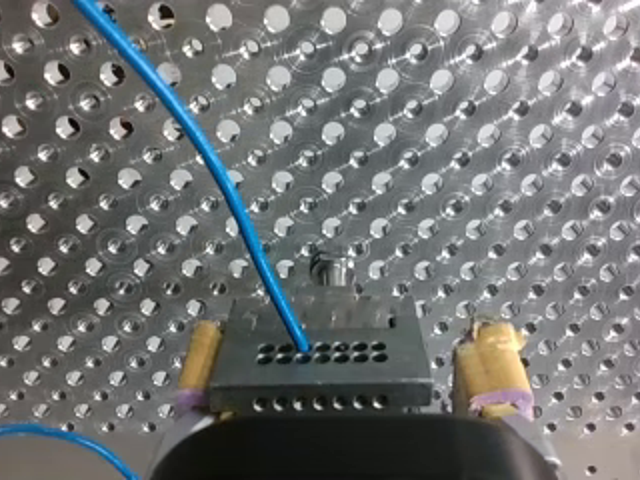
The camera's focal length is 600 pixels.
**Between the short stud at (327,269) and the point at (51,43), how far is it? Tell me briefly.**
Approximately 5.2 inches.

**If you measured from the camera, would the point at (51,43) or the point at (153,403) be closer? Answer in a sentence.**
The point at (51,43) sits closer.

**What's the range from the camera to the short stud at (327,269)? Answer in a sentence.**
I'd say 9.9 inches.

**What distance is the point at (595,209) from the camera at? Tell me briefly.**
Close to 9.6 inches.

